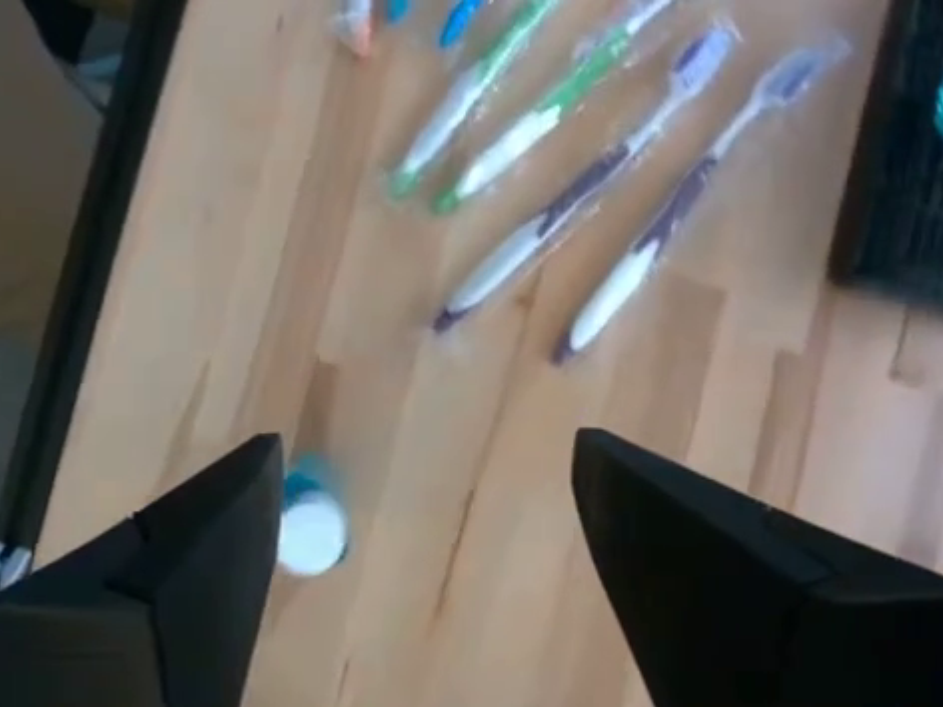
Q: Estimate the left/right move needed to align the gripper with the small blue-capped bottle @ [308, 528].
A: 33 mm left
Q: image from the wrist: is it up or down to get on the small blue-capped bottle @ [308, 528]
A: down
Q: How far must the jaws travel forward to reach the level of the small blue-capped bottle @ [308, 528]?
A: 74 mm
